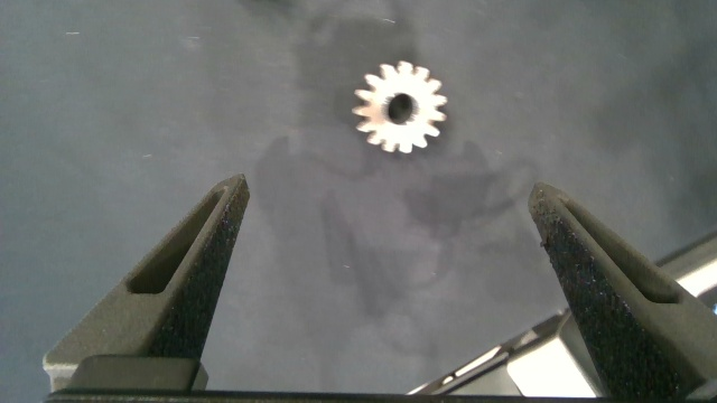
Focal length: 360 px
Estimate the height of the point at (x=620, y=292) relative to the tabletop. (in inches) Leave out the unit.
5.3
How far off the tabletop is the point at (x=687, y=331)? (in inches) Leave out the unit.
5.7
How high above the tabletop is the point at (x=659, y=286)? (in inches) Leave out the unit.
5.2
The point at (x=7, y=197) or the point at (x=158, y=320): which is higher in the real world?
point at (x=158, y=320)
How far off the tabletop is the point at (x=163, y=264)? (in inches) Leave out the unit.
4.8
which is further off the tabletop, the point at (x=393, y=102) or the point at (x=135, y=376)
point at (x=135, y=376)
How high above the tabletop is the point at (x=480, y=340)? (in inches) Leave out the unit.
0.0
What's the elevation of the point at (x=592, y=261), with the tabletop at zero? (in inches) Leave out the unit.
4.9
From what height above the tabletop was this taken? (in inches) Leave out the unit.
7.7
